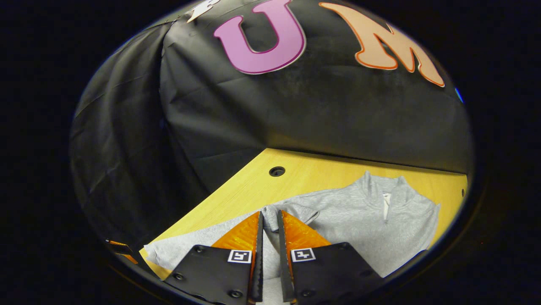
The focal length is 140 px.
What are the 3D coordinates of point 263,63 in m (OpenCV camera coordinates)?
(-0.021, -0.301, 0.306)

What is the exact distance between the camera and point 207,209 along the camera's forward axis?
13.56 inches

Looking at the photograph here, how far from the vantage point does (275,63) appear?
29.2 cm

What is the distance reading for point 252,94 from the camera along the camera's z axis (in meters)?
0.40

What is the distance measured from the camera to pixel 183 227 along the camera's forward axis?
0.912ft

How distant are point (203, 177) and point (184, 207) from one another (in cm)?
26.2

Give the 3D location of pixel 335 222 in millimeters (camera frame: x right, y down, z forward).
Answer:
(140, 163, 238)

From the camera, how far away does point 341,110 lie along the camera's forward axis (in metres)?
0.31

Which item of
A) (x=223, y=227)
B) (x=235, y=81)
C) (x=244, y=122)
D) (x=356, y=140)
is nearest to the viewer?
(x=223, y=227)

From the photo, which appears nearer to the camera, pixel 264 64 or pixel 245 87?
pixel 264 64

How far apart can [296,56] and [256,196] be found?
17.68 inches

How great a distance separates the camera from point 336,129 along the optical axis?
0.35 meters

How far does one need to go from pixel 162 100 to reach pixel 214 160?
495mm

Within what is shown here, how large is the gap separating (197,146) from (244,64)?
482mm

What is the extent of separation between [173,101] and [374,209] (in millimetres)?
896

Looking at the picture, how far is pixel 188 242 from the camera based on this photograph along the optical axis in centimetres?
22.8

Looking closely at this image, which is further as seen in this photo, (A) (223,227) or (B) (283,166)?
(B) (283,166)

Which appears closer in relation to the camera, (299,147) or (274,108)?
(274,108)

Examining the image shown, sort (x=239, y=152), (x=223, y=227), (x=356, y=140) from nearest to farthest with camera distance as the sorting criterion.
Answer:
1. (x=223, y=227)
2. (x=356, y=140)
3. (x=239, y=152)

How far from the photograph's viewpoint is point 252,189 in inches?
15.45

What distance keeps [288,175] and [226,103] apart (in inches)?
14.58

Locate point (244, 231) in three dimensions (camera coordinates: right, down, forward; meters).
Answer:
(-0.021, 0.069, 0.094)

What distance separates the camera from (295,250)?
64 millimetres
